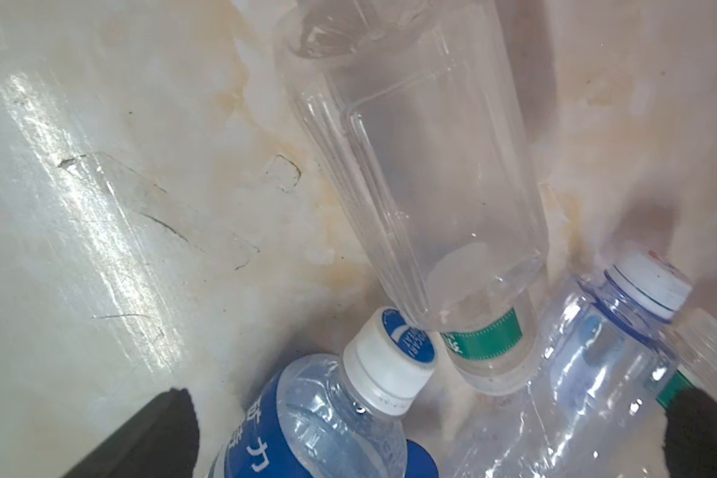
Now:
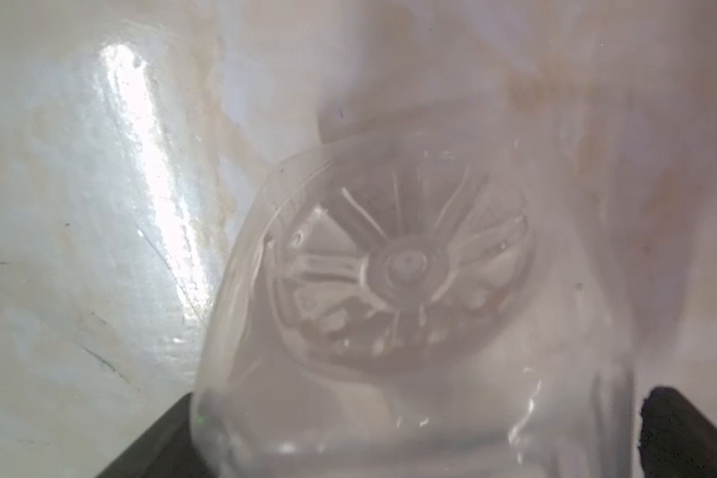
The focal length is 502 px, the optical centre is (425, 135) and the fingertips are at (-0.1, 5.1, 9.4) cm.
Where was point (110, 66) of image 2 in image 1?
out of view
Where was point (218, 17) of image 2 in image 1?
out of view
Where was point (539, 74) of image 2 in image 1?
out of view
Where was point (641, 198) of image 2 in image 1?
[512, 15]
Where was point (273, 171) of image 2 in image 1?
[274, 32]
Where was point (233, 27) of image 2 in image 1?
out of view
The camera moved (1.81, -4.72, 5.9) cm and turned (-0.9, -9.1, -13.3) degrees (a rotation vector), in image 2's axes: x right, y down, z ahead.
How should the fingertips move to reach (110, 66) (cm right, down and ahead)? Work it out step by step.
In image 1: out of view, so can't triangulate
Depth by eye ≈ 10.1 cm
Right of the camera = (x - centre x) · depth / focal length = (110 - 425) · 10.1 / 502 = -6.3 cm
Down from the camera = (y - centre y) · depth / focal length = (66 - 135) · 10.1 / 502 = -1.4 cm
From the fingertips = (right, down, depth) - fingertips = (-6.3, -1.4, 10.1) - (-0.1, 5.1, 9.4) = (-6.2, -6.5, 0.7) cm
Would closing now pinch that exact spot? no
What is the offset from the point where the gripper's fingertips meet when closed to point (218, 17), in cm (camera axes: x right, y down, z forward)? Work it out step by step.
In image 1: out of view, so can't triangulate
Depth by eye ≈ 9.9 cm
Right of the camera = (x - centre x) · depth / focal length = (218 - 425) · 9.9 / 502 = -4.1 cm
Down from the camera = (y - centre y) · depth / focal length = (17 - 135) · 9.9 / 502 = -2.3 cm
From the fingertips = (right, down, depth) - fingertips = (-4.1, -2.3, 9.9) - (-0.1, 5.1, 9.4) = (-4.0, -7.4, 0.5) cm
Would closing now pinch that exact spot? no
